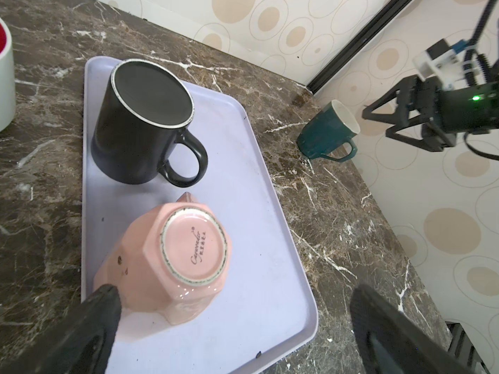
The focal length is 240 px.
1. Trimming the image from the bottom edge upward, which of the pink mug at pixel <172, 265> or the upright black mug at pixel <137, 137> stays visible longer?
The upright black mug
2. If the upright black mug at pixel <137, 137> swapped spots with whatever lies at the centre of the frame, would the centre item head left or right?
Left
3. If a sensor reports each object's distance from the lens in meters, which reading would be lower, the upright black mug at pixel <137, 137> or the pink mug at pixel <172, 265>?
The pink mug
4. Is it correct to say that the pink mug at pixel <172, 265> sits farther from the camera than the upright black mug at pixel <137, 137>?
No
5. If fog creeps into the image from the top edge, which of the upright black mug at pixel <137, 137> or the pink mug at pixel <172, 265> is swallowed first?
The upright black mug
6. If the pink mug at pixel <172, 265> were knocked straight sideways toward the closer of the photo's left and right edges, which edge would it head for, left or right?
Left
